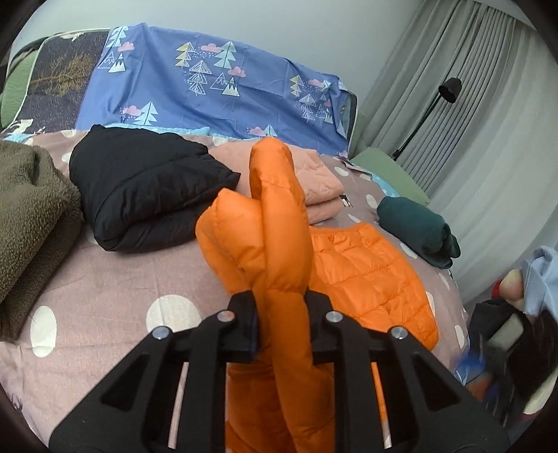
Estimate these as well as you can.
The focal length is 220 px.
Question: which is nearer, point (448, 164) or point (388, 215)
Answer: Point (388, 215)

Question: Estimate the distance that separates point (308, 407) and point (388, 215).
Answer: 65.9 centimetres

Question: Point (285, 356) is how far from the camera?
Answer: 7.3 centimetres

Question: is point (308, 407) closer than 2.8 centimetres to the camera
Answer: No

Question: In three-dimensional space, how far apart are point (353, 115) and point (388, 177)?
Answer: 46.9 centimetres

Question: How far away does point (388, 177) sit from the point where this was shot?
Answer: 110.9 centimetres

